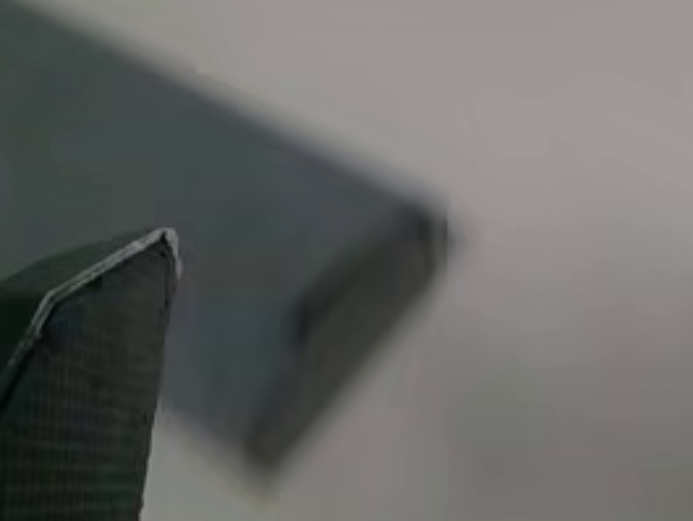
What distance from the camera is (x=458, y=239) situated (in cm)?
25.2

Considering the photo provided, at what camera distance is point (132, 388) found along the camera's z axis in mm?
93

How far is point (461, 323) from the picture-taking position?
0.773 feet

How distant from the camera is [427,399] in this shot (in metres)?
0.224

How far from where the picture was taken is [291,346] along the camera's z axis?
7.89 inches

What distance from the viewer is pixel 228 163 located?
240mm

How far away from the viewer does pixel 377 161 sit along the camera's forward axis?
0.272m

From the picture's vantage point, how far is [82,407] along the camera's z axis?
0.080 metres

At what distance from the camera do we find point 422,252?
235 millimetres
